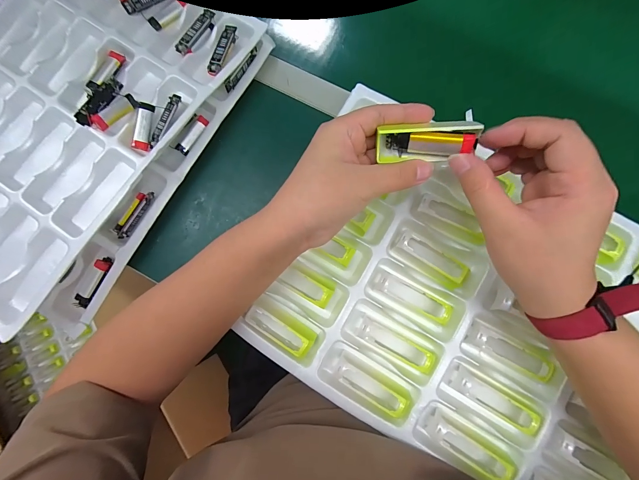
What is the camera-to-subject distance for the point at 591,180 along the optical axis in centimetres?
17.8

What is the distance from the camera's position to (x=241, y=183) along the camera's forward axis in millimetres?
400

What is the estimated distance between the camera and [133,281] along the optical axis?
14.88 inches

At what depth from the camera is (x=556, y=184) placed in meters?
0.190

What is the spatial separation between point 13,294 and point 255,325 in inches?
10.99

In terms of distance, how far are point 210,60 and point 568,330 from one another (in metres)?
0.453

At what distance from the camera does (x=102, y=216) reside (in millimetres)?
336

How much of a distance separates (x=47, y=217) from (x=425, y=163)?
0.396m

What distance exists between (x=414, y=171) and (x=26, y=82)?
1.570 ft

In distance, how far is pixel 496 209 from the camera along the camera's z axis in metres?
0.205

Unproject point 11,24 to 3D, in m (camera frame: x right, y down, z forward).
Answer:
(-0.403, -0.282, 0.390)

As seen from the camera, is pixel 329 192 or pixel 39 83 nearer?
pixel 329 192

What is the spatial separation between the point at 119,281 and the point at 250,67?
0.319 metres

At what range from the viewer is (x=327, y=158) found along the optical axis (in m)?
0.222

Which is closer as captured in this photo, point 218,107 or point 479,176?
point 479,176

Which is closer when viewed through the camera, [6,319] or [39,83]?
[6,319]

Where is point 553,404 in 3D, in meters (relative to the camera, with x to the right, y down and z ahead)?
(0.229, 0.161, 0.291)

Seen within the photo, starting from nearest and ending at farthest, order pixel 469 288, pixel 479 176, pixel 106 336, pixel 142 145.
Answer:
pixel 479 176 < pixel 106 336 < pixel 469 288 < pixel 142 145

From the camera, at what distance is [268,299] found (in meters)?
0.321

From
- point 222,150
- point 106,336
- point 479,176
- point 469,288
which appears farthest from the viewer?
point 222,150

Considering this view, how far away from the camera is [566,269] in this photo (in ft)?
0.636

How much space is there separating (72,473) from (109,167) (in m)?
0.303

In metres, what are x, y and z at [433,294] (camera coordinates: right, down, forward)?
(0.122, 0.058, 0.318)
